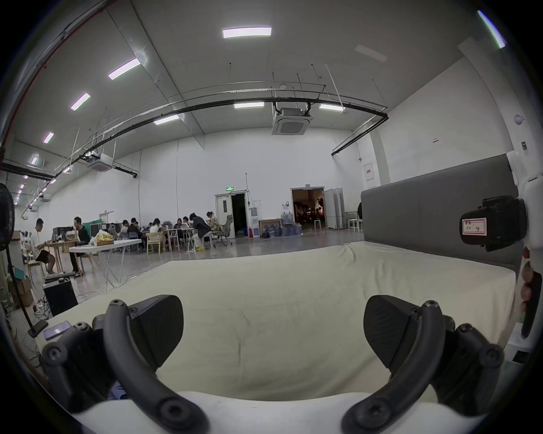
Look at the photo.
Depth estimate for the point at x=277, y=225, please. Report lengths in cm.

roughly 681 cm

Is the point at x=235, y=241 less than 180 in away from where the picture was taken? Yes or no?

no

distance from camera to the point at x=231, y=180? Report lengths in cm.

roughly 711 cm

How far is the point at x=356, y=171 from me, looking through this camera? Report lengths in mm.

roughly 7712 mm

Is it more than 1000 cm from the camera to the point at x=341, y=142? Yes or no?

no

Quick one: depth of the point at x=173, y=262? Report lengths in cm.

roughly 128 cm

